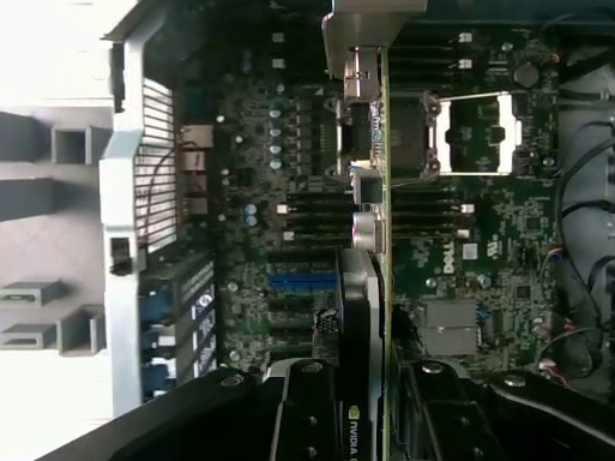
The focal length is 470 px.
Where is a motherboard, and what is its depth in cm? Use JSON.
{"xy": [466, 125], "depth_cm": 39.0}
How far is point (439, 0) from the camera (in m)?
0.33
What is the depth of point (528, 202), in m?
0.40
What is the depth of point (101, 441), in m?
0.08
